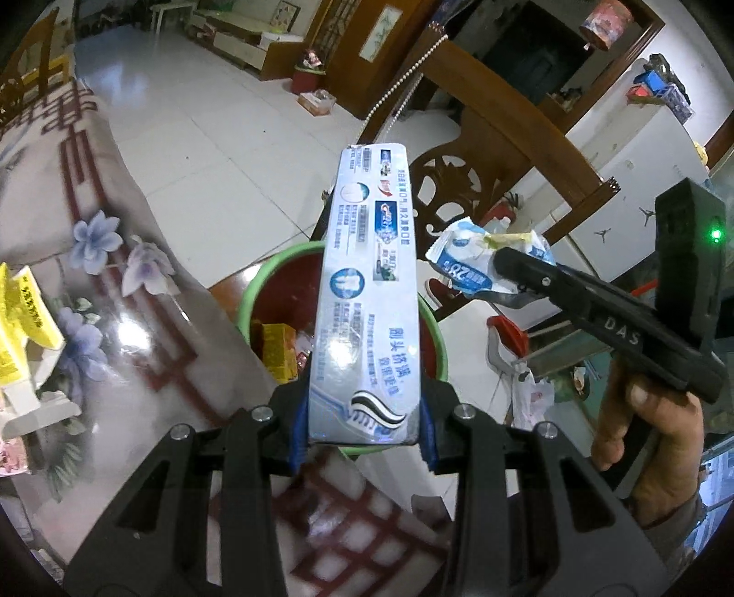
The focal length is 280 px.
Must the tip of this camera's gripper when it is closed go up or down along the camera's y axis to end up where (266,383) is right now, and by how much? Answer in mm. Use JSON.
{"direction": "down", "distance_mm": 31}

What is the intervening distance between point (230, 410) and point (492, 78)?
53.7 cm

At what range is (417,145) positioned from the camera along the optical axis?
2097 millimetres

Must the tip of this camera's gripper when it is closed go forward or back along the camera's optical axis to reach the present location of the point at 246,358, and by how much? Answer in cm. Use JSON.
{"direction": "forward", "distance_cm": 5.6}

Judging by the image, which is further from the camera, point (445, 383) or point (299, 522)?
point (299, 522)

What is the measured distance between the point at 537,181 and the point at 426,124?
1.473m

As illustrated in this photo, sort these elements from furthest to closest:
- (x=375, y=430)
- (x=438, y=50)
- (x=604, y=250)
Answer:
(x=604, y=250), (x=438, y=50), (x=375, y=430)

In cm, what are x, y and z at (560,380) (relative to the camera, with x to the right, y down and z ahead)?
(109.4, 51.7, 124.1)

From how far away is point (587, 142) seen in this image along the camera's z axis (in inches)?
42.01

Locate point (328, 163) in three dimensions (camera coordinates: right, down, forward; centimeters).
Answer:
(-21.3, -71.7, 151.6)

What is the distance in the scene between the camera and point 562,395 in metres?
1.241

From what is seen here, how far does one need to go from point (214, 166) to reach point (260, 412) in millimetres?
1460

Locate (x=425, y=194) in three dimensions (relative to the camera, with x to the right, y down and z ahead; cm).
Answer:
(12.6, -19.6, 56.4)

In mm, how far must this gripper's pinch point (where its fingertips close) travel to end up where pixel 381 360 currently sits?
39

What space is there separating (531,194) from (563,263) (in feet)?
2.114

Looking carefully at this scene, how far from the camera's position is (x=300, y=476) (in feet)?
0.487

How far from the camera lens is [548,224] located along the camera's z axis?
3.642 ft

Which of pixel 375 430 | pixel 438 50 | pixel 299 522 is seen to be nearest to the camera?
pixel 375 430

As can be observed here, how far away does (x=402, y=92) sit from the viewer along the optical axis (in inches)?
15.89

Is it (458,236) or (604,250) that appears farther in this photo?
(604,250)

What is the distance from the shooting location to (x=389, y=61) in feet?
5.155

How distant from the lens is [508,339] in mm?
1311

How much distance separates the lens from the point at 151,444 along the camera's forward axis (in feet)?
0.387

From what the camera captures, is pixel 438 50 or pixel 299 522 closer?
pixel 299 522

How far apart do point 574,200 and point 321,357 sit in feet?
1.572

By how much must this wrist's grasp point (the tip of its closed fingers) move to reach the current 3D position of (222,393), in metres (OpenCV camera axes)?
(-0.092, 0.034, 0.026)

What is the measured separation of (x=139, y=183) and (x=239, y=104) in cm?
96.7
